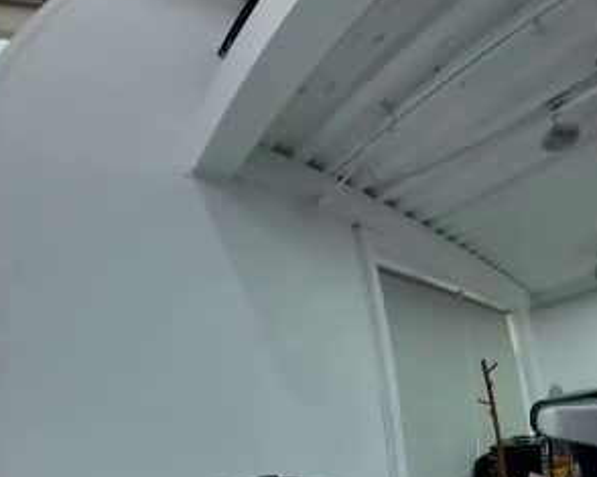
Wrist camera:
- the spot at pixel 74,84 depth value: 1.29 meters
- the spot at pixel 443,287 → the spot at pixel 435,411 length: 1.21 meters
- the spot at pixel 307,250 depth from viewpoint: 1.63 meters
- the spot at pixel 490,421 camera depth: 2.55 meters
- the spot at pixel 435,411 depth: 1.99 meters
